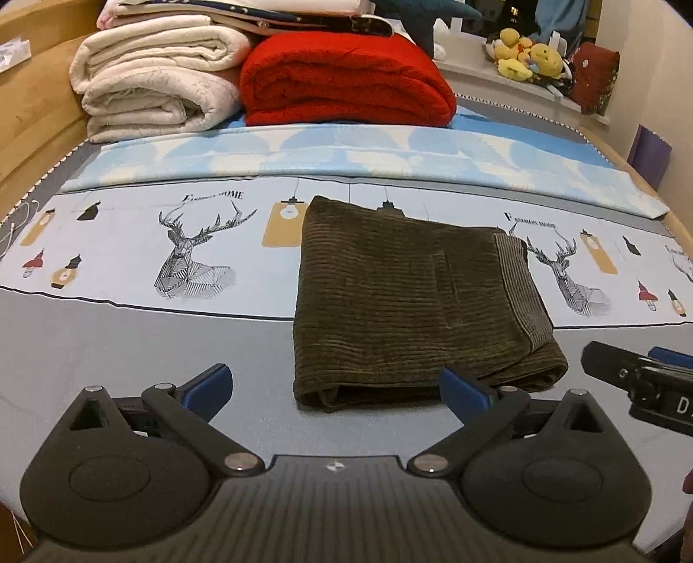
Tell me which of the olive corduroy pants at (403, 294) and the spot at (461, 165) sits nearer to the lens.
The olive corduroy pants at (403, 294).
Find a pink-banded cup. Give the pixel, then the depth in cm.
Can't see any pink-banded cup.
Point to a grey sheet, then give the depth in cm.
(130, 346), 33.9 centimetres
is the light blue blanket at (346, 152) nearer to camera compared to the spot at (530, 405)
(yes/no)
No.
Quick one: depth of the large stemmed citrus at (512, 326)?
Not visible.
